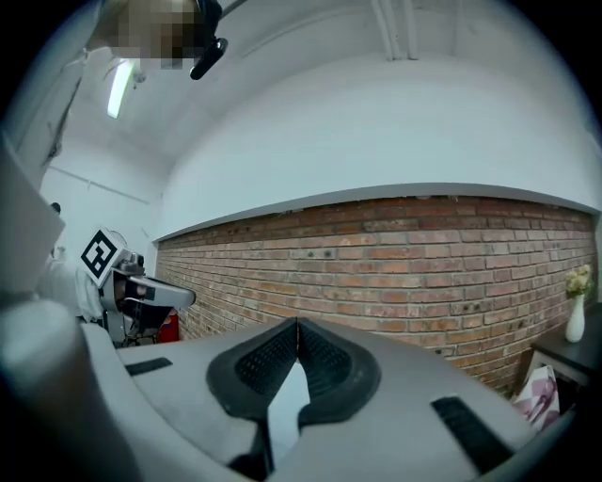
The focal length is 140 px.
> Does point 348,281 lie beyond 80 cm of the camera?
No.
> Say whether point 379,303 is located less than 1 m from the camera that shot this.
Yes.
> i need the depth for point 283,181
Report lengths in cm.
63.7 cm.
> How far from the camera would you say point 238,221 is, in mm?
957 mm.
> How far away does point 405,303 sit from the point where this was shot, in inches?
18.1 in.
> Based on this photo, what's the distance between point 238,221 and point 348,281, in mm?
814 mm.
